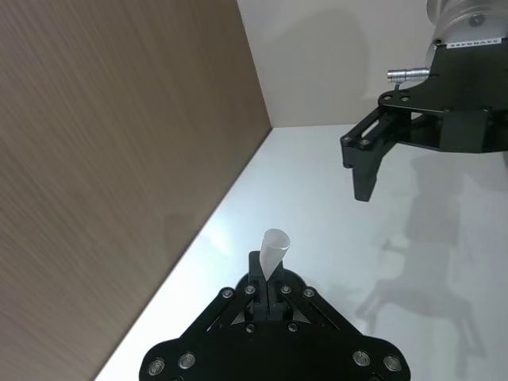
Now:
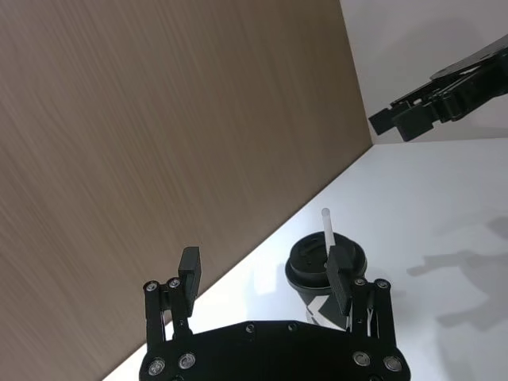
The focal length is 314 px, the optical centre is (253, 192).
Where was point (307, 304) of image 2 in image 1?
hidden
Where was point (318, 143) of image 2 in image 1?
[223, 139]
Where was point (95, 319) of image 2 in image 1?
out of view
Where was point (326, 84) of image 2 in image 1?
[222, 76]
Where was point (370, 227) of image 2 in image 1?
[289, 225]
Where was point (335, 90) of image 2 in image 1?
[231, 81]
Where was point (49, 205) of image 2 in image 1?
out of view
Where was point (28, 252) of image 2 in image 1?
out of view
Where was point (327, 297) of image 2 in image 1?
hidden
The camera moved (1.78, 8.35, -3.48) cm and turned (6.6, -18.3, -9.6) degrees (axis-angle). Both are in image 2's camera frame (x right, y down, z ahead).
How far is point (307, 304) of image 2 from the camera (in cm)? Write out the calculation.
In image 1: hidden, so can't triangulate
Depth by eye: about 33.9 cm
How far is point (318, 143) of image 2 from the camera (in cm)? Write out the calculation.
In image 1: (223, 139)
Lens distortion: small
Corrected for the turn = (223, 139) rotated by (-6.6, 18.3, 9.6) degrees = (330, 179)
Parallax in y = 179 - 143 = 36 px
Pixels from centre = 179 - 192 = -13 px
Depth = (focal length * move down - pixels from centre * move ahead) / parallax = (314 * 8.35 - (-13) * (-3.48)) / 36 = (2621.9 - 45.24) / 36 = 2576.66 / 36 = 71.6 cm
